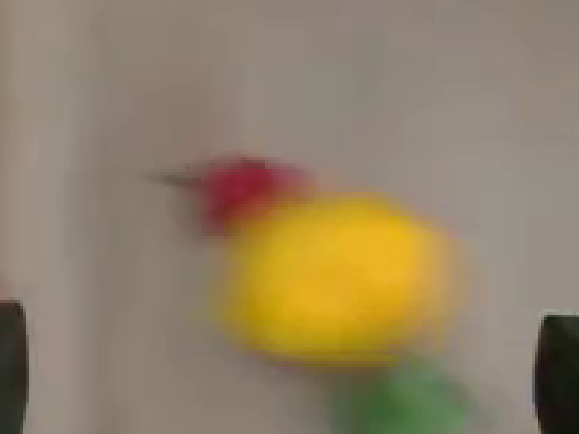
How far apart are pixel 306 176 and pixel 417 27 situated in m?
0.066

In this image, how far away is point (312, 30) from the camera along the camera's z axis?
34.7 cm

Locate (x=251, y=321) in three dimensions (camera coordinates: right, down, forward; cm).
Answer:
(-1.2, 3.1, 28.4)

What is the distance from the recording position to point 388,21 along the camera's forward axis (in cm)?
34.2

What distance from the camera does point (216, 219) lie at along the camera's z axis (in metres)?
0.318

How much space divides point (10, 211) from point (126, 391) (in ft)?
0.279

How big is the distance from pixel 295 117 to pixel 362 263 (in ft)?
0.272

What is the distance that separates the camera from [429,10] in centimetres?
34.0

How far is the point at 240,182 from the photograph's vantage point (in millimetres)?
312

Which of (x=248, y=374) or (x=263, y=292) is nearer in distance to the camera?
(x=263, y=292)

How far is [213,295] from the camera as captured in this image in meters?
0.330

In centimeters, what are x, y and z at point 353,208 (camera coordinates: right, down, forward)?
(1.8, -0.3, 28.6)

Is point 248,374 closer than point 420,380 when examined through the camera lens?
No

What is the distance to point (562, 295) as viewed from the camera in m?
0.307

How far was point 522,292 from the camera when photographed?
31.0 centimetres

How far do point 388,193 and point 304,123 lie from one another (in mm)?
40

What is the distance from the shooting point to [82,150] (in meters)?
0.355

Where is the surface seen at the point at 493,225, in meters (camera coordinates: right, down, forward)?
(0.066, 0.003, 0.317)

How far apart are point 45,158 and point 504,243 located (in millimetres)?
172

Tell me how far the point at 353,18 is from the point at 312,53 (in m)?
0.020
